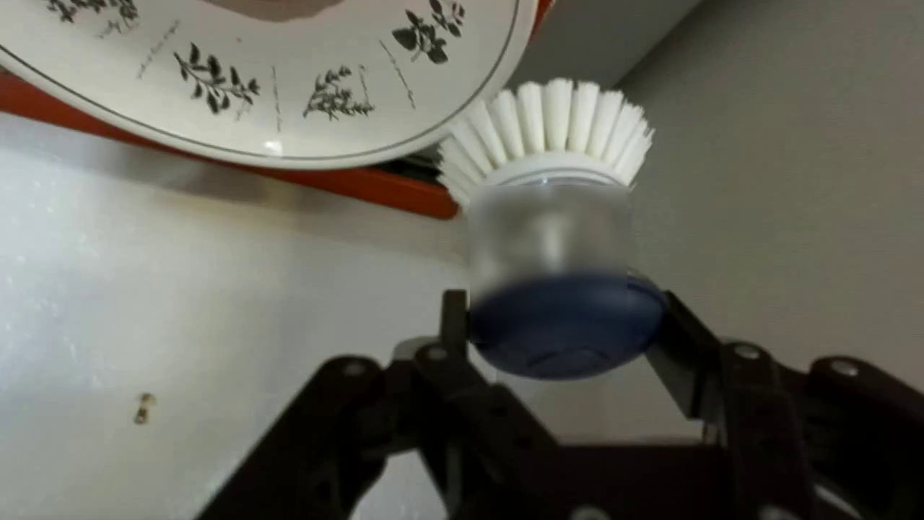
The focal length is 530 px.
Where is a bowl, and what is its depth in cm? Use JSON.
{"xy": [289, 134], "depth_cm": 38.7}
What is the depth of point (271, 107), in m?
0.387
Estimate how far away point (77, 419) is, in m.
0.385
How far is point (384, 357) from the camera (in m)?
0.499
